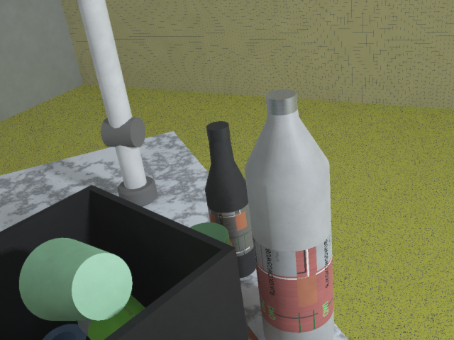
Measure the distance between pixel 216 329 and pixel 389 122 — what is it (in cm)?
273.2

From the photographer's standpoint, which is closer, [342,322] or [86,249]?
[86,249]

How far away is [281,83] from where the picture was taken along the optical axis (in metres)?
3.590

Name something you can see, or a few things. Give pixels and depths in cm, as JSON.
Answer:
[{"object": "cup", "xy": [74, 282], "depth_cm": 43.3}]

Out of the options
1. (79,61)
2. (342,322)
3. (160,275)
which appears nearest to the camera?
(160,275)

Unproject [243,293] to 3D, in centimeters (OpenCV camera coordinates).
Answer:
(2.3, 17.4, 68.5)

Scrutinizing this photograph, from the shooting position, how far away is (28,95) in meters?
4.153

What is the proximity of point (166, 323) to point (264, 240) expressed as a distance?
136mm

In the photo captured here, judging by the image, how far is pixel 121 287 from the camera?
1.522ft

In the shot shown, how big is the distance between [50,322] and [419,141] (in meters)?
2.484

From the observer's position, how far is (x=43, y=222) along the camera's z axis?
1.995 ft

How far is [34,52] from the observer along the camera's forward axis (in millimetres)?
4144

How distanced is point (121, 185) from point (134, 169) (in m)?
0.056

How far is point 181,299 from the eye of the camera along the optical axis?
450 millimetres

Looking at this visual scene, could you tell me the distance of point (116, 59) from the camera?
2.720 ft

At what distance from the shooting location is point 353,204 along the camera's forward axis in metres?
2.239

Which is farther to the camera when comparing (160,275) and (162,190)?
(162,190)

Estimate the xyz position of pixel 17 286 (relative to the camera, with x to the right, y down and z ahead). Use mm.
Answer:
(-258, 144, 601)
